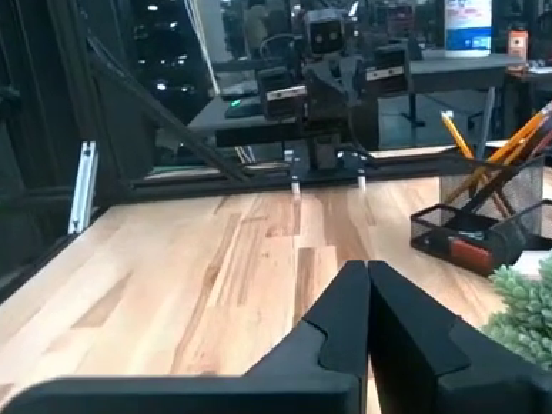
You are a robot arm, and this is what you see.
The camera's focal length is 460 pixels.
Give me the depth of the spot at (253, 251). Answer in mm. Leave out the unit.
568
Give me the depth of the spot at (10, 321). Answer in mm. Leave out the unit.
489
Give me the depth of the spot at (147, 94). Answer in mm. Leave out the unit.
748
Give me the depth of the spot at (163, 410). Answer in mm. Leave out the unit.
37
